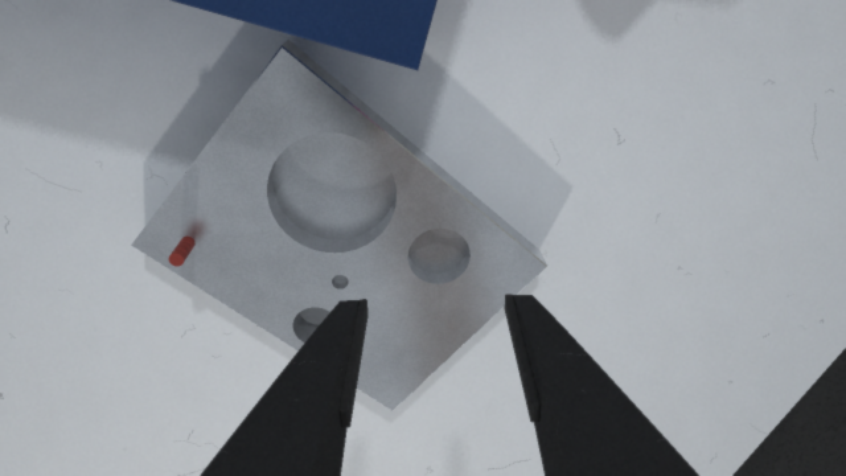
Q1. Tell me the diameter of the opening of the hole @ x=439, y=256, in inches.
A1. 1 inch

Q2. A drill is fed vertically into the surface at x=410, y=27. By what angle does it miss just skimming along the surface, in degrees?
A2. 90 degrees

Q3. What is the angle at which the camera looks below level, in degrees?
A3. 64 degrees

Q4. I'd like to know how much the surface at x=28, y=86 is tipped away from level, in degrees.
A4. 0 degrees

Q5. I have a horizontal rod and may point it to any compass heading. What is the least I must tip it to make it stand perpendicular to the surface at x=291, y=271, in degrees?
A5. 90 degrees

